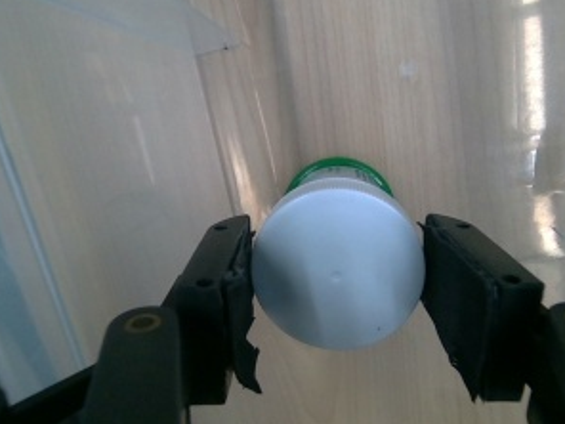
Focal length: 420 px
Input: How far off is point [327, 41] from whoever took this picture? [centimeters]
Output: 13.3 centimeters
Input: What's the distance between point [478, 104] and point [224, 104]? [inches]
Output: 3.3 inches
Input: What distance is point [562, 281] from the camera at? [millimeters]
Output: 145 millimeters
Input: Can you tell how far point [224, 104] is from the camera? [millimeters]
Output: 142 millimeters
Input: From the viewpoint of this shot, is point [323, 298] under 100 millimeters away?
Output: yes
